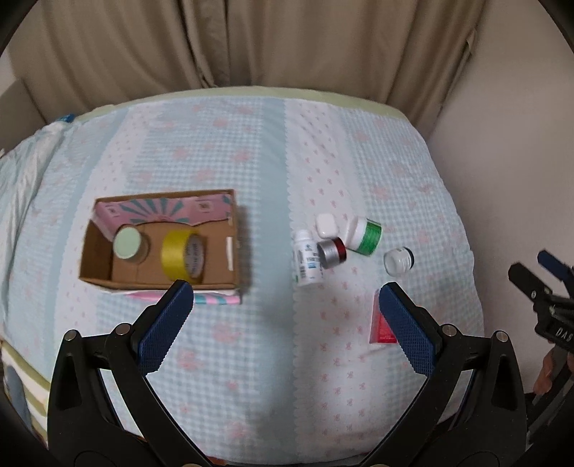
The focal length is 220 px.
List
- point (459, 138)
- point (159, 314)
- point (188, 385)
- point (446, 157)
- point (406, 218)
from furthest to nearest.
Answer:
point (446, 157) → point (459, 138) → point (406, 218) → point (188, 385) → point (159, 314)

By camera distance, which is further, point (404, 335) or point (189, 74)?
point (189, 74)

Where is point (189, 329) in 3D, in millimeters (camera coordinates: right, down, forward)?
(-183, 195, 350)

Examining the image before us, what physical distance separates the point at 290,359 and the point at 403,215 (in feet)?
1.440

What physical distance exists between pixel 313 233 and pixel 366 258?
0.130 m

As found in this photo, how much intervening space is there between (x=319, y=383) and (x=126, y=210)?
20.24 inches

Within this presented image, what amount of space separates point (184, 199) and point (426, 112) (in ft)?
3.046

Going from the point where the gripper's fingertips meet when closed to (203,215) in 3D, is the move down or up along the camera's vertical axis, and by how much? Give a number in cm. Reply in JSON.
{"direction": "up", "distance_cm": 5.3}

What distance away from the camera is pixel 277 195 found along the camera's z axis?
1.670 ft

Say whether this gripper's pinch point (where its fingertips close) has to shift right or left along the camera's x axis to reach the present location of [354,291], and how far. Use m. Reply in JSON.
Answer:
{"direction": "right", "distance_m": 0.138}

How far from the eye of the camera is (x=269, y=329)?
14.61 inches

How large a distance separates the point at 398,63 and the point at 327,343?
3.007 ft

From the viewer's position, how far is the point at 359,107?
2.411 ft

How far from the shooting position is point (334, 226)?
48.1cm

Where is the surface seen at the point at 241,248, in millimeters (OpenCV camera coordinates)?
(-93, 49, 442)

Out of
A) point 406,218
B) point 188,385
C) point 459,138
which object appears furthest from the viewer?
point 459,138

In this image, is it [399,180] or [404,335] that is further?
[399,180]

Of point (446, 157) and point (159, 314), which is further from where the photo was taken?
point (446, 157)

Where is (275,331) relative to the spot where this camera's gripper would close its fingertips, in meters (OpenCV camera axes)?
(-0.021, 0.160, 0.240)

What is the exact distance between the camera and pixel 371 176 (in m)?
0.571

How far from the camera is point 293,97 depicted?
0.710 m

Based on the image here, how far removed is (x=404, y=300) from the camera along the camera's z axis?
9.2 centimetres

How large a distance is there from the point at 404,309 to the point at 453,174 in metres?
0.848

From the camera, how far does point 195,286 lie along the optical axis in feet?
1.012

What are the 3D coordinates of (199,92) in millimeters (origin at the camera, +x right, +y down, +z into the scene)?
(-337, -509, 694)

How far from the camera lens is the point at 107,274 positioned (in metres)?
0.355

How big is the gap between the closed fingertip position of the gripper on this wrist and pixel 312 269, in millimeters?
277
